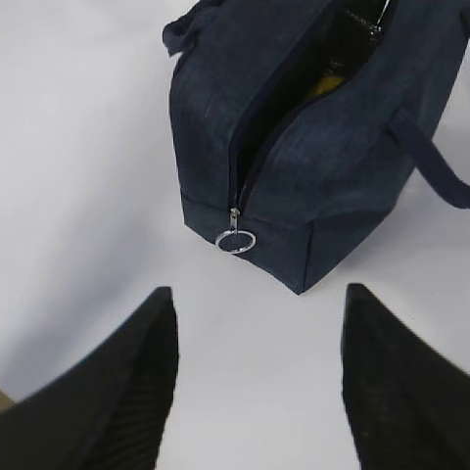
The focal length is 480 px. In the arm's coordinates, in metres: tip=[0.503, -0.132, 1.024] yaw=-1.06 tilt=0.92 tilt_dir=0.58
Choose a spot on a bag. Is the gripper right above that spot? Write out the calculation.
Bag: at (356, 147)
Where the gripper would land: (281, 419)
Error right in the image ≈ 0.051 m
Error up in the image ≈ 0.125 m
Image right, in the arm's axes = (cos(yaw), sin(yaw)) = (cos(-1.06), sin(-1.06)) = (0.489, -0.872)
Image up, in the arm's axes = (-sin(yaw), cos(yaw)) = (0.872, 0.489)
Move = error right × image right + error up × image up = 0.051 × (0.489, -0.872) + 0.125 × (0.872, 0.489) = (0.134, 0.017) m
Goal = tip + move = (0.503, -0.132) + (0.134, 0.017) = (0.637, -0.115) m
Length of the move = √(0.134² + 0.017²) = 0.135 m
Lined up (within 0.02 m)? 0.135 ≥ 0.02, so no
